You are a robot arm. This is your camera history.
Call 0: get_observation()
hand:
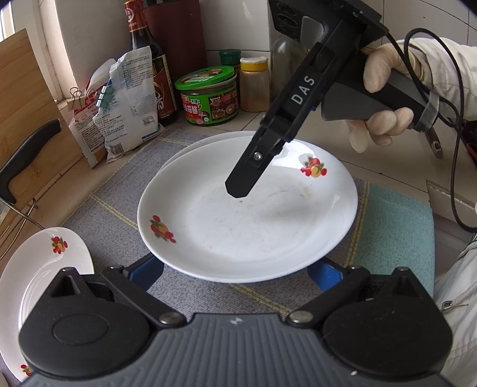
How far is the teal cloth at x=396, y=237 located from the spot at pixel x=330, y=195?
10.6 cm.
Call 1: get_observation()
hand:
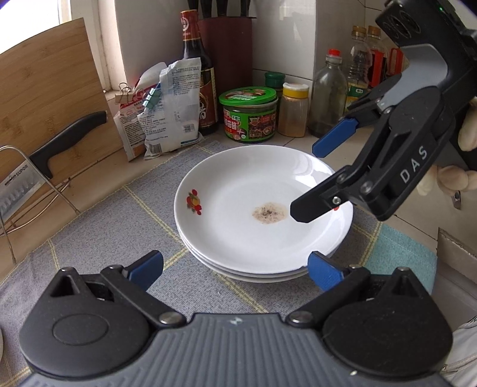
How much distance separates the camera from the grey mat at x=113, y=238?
23.9 cm.
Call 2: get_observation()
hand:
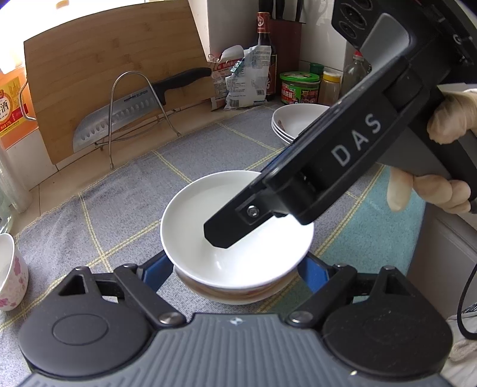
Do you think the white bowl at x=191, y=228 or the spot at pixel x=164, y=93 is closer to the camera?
The white bowl at x=191, y=228.
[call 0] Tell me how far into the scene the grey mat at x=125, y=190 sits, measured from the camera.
26.5 cm.
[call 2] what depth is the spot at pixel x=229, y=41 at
47.8 cm.
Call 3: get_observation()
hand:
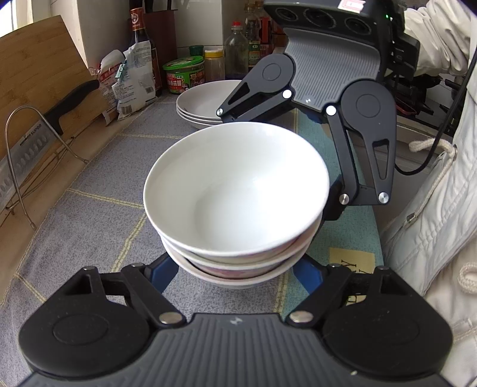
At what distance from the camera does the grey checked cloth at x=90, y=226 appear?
21.9 cm.
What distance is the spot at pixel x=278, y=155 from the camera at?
15.2 cm.
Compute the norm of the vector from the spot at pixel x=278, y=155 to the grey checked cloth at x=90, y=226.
22.2 cm.
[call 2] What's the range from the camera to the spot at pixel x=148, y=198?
28.5 cm.
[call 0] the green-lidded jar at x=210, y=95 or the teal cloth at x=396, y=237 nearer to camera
The teal cloth.
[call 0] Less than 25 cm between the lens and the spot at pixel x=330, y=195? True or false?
True.
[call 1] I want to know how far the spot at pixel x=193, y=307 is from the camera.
18.1 cm.
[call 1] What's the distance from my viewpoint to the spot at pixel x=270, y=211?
23.8 cm.
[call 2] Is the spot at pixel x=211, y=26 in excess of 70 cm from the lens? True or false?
False.
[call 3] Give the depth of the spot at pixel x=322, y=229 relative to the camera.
22.0 cm.
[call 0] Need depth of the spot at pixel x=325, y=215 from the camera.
14.8 cm.
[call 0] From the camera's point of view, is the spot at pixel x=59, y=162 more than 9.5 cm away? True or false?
True.
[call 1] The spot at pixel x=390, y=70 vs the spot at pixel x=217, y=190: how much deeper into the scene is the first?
18.2 cm.
